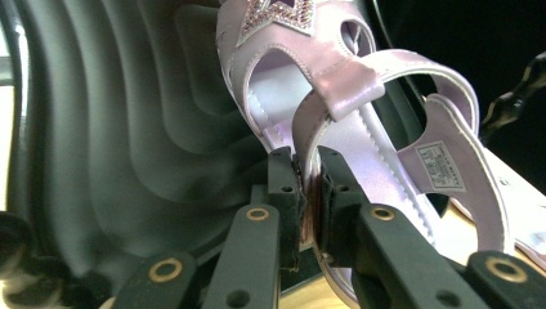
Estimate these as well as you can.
The depth of point x=32, y=107 is 5.3 inches.
The picture puts point x=200, y=62 at a depth of 7.3 inches.
The distance from the camera to point x=53, y=206 is 5.1 inches.
Looking through the camera, point x=213, y=31 is about 7.5 inches away.
Seen from the camera, point x=189, y=227 lies at a depth of 6.2 inches.
